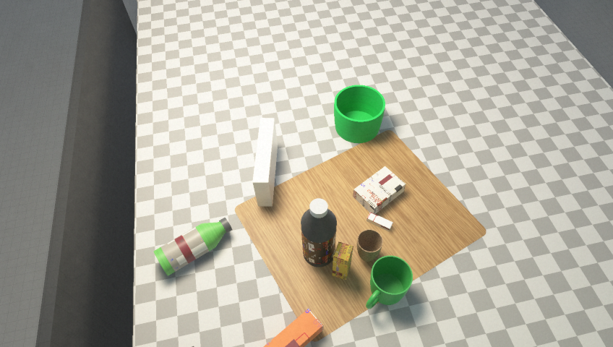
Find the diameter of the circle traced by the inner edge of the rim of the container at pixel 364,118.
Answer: About 0.105 meters.
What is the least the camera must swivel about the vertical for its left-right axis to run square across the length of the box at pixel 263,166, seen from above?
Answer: About 4 degrees.
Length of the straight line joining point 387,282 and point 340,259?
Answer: About 0.123 meters.
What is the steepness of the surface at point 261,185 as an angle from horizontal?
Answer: About 88 degrees.
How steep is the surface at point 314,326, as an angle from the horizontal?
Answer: About 1 degree.
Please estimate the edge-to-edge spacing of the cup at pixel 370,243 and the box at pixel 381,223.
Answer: About 0.045 meters.
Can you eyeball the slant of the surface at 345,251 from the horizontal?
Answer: About 1 degree.
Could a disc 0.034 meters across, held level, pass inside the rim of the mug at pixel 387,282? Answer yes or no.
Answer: Yes.
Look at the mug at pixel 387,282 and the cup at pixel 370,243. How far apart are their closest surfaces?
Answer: About 0.018 meters.
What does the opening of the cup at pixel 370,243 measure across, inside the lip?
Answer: About 0.045 meters.
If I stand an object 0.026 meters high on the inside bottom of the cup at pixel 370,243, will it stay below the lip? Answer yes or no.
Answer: Yes.
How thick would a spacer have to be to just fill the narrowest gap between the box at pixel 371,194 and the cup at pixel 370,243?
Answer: About 0.065 meters.
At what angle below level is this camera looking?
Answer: About 55 degrees.
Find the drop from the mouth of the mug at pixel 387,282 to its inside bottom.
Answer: About 0.067 meters.
